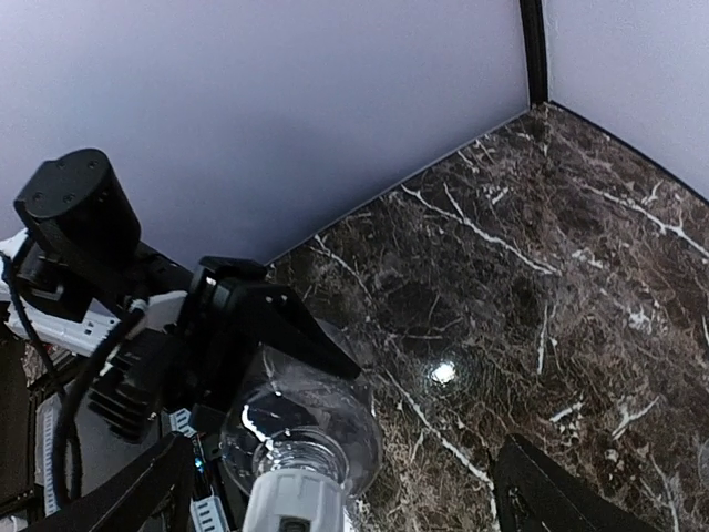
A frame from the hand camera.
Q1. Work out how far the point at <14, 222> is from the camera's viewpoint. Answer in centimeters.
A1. About 40.5 cm

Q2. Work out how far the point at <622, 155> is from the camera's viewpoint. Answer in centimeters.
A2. About 48.1 cm

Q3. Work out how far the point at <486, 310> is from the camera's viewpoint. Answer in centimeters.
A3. About 42.9 cm

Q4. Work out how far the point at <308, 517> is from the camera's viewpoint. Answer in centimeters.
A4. About 9.2 cm

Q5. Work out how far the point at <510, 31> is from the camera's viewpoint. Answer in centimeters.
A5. About 54.5 cm

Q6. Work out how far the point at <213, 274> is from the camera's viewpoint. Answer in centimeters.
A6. About 19.4 cm

